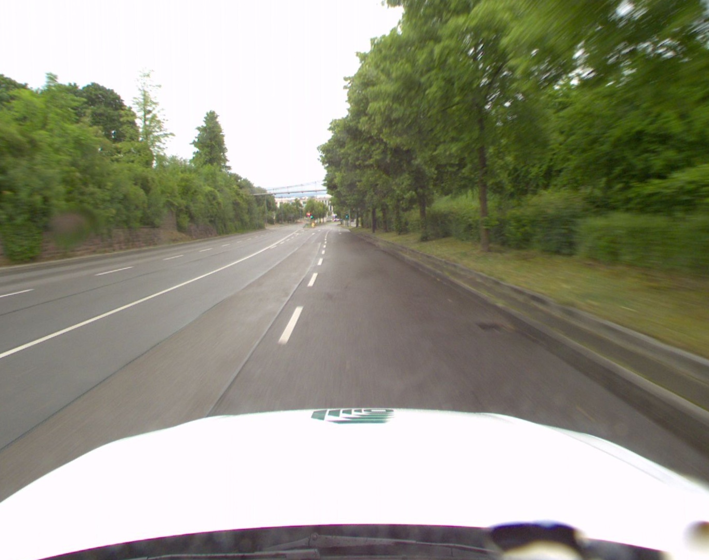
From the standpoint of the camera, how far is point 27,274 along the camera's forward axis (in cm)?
1572

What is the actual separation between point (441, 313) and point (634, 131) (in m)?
10.1

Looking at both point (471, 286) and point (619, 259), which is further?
point (471, 286)

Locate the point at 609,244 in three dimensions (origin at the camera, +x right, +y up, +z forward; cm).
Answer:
(450, 65, 896)

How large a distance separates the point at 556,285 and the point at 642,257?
150 cm

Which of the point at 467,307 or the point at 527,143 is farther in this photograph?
the point at 527,143

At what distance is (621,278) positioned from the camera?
25.3 feet

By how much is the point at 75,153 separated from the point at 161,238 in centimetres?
987

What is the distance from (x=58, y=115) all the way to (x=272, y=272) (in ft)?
53.8

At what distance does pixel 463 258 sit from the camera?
14.1m

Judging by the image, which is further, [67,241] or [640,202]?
[67,241]

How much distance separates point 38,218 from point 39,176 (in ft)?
5.13

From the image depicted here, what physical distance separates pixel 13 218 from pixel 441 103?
14905 millimetres

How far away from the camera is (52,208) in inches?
764

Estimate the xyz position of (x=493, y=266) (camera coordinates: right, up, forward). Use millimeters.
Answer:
(3166, 336, 11665)

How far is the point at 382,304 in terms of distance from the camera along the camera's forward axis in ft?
30.0

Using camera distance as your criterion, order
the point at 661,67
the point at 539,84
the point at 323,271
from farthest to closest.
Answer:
the point at 323,271, the point at 539,84, the point at 661,67

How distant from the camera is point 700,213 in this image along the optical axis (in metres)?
6.74

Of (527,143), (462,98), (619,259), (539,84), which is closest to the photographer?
(539,84)

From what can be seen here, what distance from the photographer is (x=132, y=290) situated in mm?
11706

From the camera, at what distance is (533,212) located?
11889 mm

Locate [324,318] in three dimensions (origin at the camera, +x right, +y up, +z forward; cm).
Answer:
(-49, -58, 806)

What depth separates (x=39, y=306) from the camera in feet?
31.7
